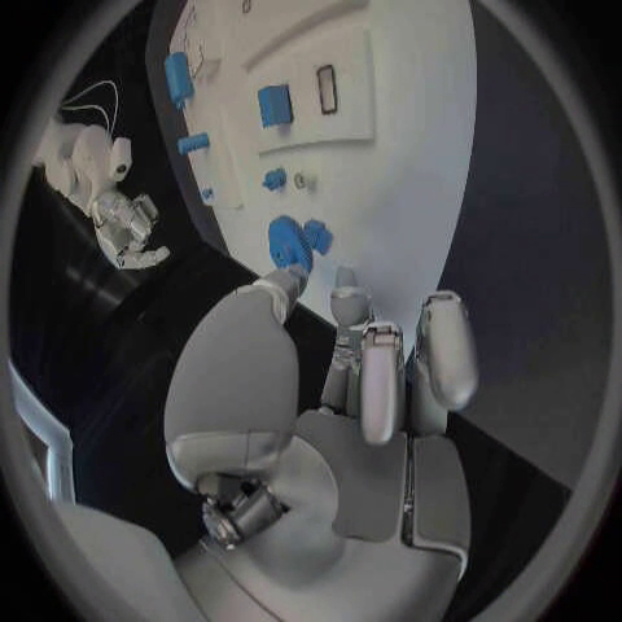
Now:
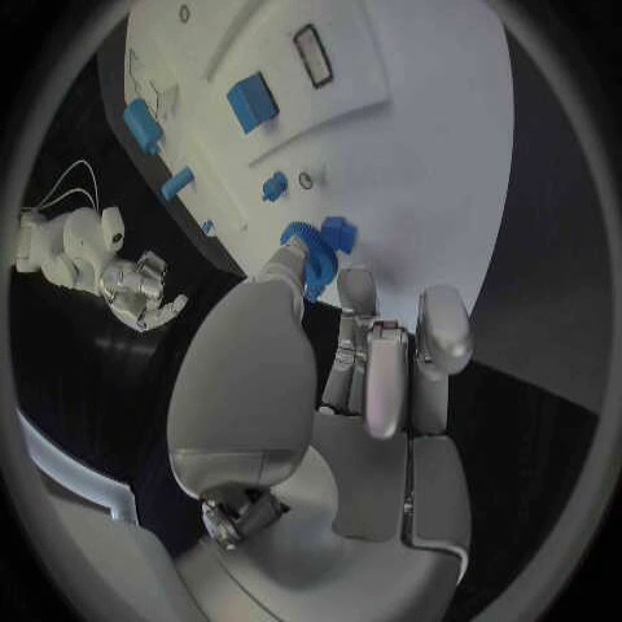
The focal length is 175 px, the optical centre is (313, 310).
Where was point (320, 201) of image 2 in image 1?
[308, 203]
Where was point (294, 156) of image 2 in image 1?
[296, 159]
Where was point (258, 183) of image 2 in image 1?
[262, 171]
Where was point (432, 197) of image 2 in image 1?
[395, 224]
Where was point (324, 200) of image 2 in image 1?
[311, 203]
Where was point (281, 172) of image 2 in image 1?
[283, 169]
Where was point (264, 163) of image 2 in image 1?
[271, 157]
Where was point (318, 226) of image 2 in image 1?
[302, 223]
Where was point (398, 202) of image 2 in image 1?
[368, 222]
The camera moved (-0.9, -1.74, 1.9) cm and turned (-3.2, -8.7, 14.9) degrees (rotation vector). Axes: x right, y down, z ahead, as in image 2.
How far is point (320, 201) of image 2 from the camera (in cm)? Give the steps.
Same point in image 1: (308, 203)
Lens distortion: too large to triangulate
Depth by eye ≈ 12.1 cm
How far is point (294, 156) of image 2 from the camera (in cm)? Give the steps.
Same point in image 1: (296, 159)
Lens distortion: too large to triangulate
Depth by eye ≈ 10.1 cm
